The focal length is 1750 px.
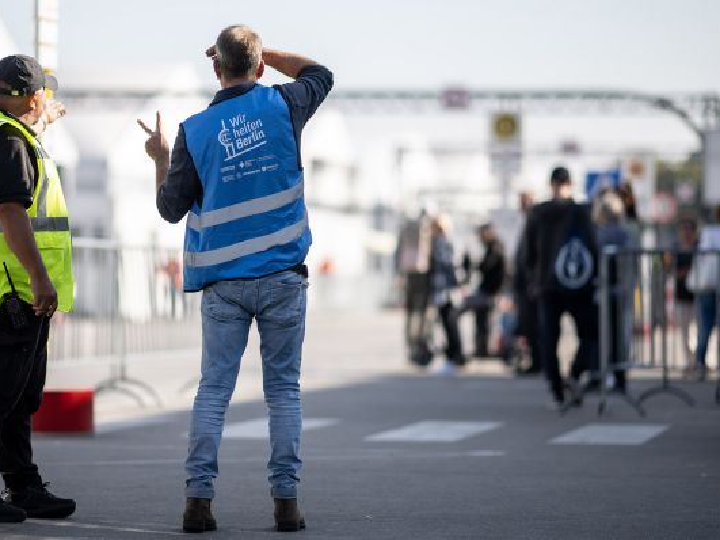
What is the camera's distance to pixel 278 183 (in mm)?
6994

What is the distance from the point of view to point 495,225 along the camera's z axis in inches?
1298

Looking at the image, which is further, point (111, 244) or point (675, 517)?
point (111, 244)

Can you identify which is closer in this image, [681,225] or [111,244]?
[111,244]

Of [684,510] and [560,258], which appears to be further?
[560,258]

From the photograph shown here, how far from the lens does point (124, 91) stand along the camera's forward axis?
190 feet

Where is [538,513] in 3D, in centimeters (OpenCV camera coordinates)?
(79, 108, 774)

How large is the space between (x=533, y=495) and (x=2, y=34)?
163 ft

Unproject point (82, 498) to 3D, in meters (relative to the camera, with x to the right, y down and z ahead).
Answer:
(-1.30, 1.07, 8.13)

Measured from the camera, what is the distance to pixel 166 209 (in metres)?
7.04

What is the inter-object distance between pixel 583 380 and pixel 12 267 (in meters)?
10.4

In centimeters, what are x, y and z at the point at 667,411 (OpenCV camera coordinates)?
(264, 121, 1506)

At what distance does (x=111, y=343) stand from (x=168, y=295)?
3.73ft

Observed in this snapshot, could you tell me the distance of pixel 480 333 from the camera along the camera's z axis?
2346 centimetres

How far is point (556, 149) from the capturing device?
233ft

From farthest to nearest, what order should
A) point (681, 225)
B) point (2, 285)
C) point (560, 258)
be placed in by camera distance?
point (681, 225) > point (560, 258) > point (2, 285)

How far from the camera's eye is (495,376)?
69.2ft

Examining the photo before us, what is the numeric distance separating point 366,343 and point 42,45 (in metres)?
21.0

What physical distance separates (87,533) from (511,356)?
1640 cm

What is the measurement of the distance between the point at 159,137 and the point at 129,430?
223 inches

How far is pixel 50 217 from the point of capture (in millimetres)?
7518

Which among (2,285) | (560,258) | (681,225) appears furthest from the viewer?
(681,225)

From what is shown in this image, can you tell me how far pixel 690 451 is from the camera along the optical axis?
36.6 feet
